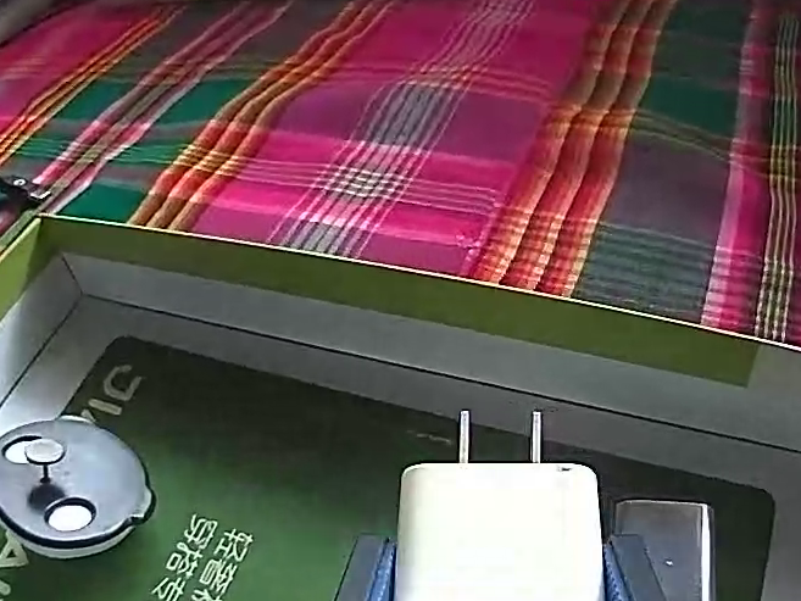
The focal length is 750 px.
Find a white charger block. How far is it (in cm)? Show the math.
Location: (498, 567)
Edge pixels: (394, 593), (602, 593)
Size in the image = 602 − 394 = 208 px
Real size ≈ 3.1 cm
Depth = focal length × real size / size in the image = 750 × 3.1 / 208 = 11.2 cm
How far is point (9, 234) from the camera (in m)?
0.249
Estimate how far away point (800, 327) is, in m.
0.194
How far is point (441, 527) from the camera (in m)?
0.116
